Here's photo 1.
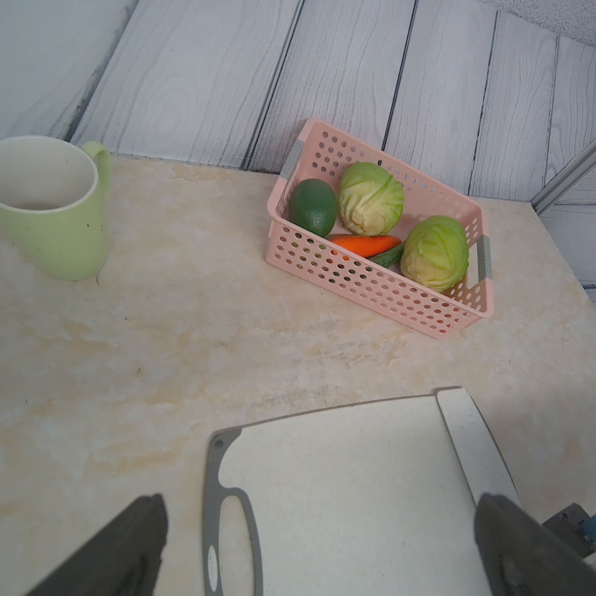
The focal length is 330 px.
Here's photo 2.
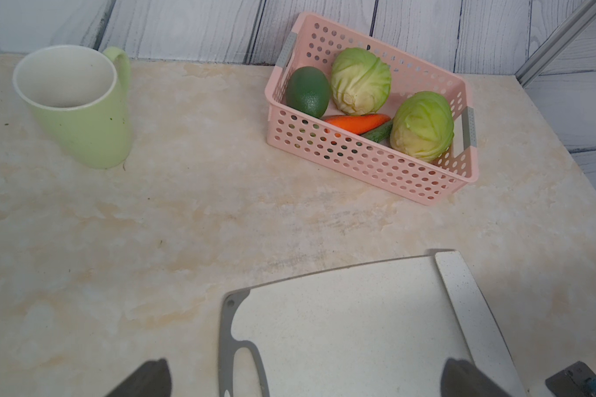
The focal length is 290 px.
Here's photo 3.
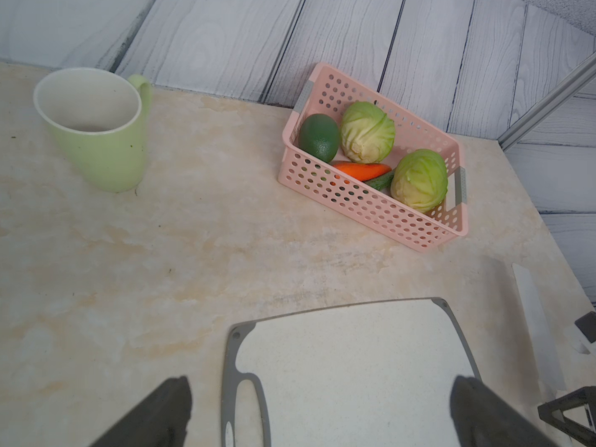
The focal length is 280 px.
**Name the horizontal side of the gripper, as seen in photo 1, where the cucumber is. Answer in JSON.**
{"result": "right"}

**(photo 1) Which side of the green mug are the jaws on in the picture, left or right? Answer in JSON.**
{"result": "right"}

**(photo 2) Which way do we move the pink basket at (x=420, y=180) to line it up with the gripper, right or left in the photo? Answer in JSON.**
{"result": "left"}

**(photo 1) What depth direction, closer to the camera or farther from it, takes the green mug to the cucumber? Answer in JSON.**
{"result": "farther"}

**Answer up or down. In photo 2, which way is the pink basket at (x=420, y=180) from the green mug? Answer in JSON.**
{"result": "down"}

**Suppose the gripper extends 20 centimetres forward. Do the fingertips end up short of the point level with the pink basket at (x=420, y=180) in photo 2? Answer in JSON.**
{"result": true}

